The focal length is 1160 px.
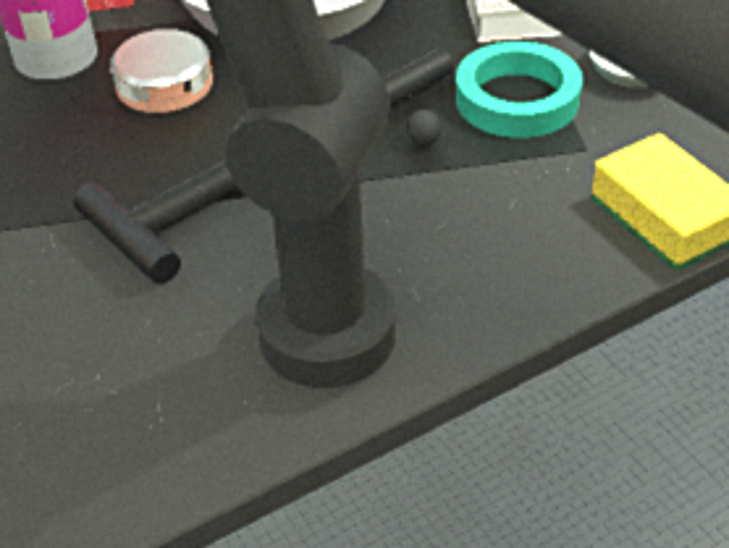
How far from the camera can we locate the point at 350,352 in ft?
2.497

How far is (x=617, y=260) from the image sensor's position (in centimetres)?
86.1

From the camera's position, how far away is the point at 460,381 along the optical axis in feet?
2.569

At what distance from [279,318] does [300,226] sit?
0.099m

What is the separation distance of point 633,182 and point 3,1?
1.823 ft

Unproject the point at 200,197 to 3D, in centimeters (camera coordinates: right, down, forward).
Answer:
(-12.7, -5.9, 89.9)

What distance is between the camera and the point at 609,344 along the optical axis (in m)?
1.714

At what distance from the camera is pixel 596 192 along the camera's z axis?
0.901 meters

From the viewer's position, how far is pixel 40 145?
3.227 ft

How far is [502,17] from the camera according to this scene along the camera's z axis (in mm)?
1058

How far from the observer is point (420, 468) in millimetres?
1567

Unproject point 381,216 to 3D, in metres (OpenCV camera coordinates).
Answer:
(0.013, -0.045, 0.906)
